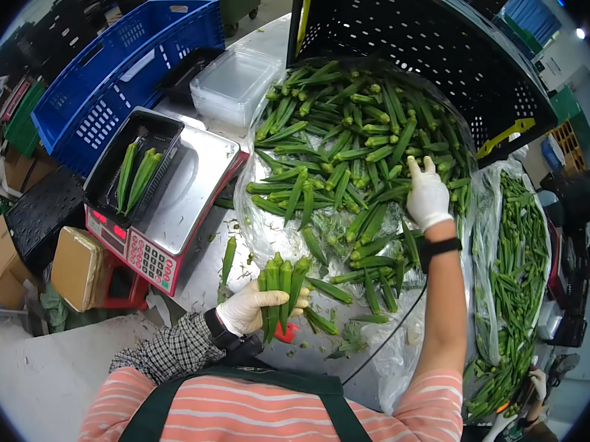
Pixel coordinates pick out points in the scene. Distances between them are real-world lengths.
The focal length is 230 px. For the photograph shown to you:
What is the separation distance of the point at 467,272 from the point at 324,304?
428 millimetres

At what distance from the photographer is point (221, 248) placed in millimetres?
433

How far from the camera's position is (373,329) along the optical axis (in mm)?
407

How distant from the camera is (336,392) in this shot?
0.219 metres

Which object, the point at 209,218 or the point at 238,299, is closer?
the point at 238,299

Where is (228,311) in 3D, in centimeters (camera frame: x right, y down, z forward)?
(-9.5, 12.9, 29.3)

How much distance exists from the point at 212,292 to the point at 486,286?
725mm

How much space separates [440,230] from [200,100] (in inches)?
21.84

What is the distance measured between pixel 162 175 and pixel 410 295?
0.568 meters

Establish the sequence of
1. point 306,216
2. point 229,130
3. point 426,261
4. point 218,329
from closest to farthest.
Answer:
point 218,329
point 426,261
point 306,216
point 229,130

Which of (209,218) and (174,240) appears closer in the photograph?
(174,240)

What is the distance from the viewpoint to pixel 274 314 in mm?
310

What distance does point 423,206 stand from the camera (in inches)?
12.56

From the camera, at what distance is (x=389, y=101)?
41.4 cm

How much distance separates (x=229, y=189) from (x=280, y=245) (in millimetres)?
159

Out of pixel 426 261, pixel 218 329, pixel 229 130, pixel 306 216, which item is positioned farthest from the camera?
pixel 229 130

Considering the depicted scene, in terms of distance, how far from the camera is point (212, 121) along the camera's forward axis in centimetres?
49.6

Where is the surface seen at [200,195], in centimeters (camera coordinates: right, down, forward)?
(-15.5, -4.2, 34.6)

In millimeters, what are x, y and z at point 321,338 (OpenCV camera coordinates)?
(54, 241, 417)

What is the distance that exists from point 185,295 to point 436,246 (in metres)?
0.472

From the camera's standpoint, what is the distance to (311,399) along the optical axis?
20.3cm

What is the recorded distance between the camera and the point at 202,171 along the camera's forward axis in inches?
14.10

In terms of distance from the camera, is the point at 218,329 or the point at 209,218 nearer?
the point at 218,329
